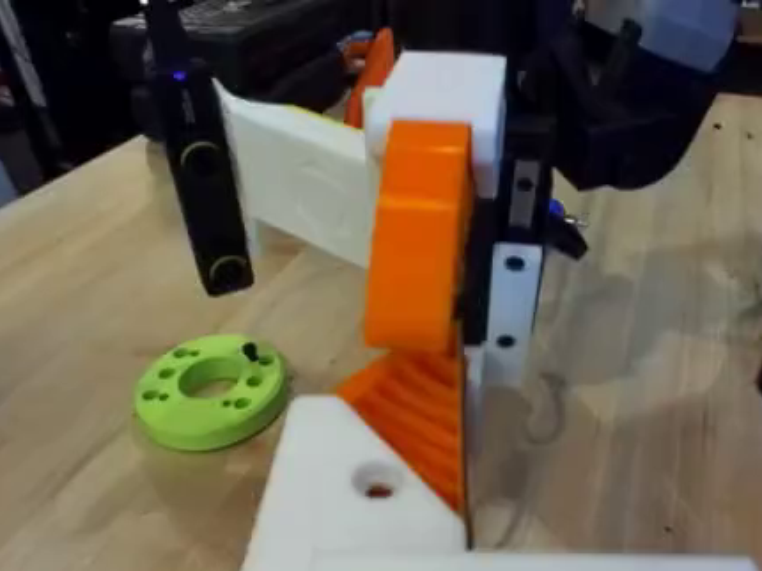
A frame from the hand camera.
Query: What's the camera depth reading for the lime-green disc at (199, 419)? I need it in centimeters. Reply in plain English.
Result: Roughly 37.0 centimetres.
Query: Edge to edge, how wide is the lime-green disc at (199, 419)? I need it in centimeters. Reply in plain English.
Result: Around 8.9 centimetres, I'd say.
